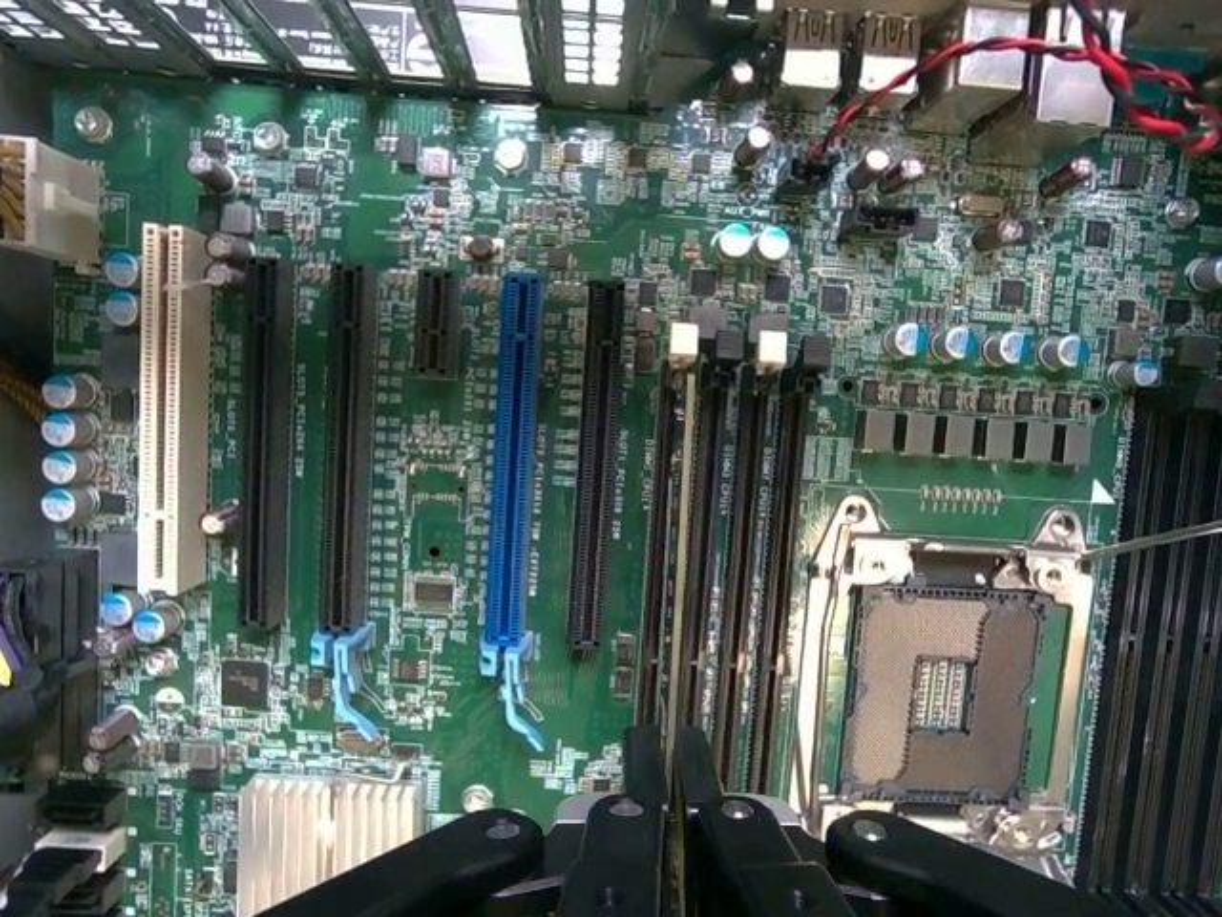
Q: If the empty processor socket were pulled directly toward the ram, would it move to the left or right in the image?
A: Left
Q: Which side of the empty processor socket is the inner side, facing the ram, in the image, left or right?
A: Left
